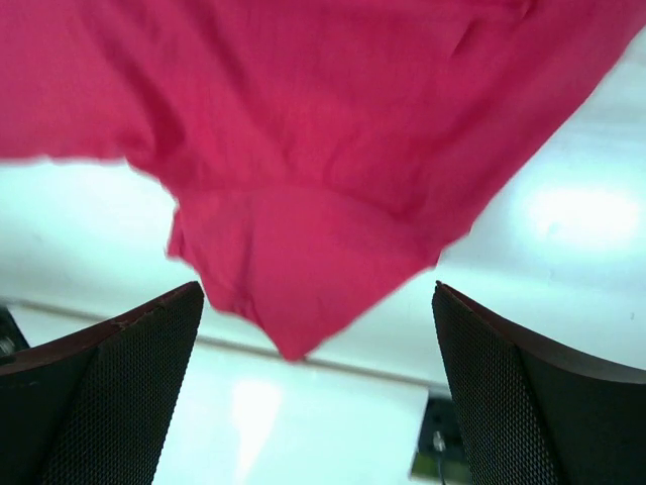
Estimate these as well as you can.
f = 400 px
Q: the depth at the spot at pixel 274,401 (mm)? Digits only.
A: 369
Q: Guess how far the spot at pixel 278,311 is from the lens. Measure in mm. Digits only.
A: 313
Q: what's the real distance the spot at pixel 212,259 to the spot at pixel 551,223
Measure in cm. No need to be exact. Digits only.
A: 22
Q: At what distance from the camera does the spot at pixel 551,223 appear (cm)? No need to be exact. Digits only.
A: 23
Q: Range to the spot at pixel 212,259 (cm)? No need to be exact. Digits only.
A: 29
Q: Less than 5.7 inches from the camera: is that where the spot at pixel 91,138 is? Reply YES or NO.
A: NO
